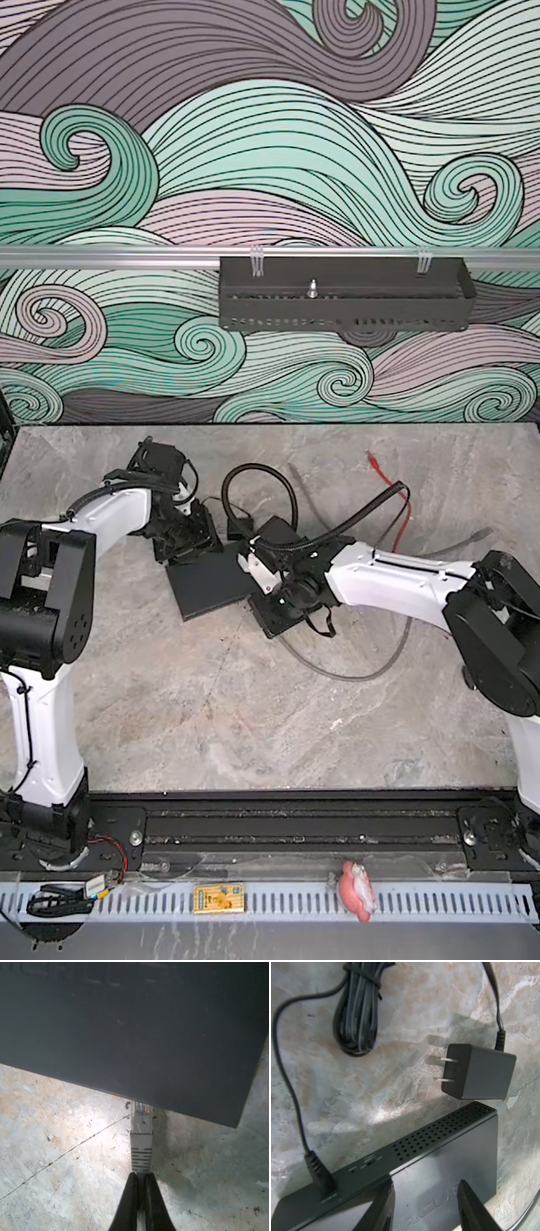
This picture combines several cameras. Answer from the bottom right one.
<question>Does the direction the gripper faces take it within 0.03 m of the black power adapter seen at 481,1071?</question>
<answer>No.</answer>
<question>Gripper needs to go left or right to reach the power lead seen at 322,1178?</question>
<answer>left</answer>
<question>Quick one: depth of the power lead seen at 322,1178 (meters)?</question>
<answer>0.08</answer>
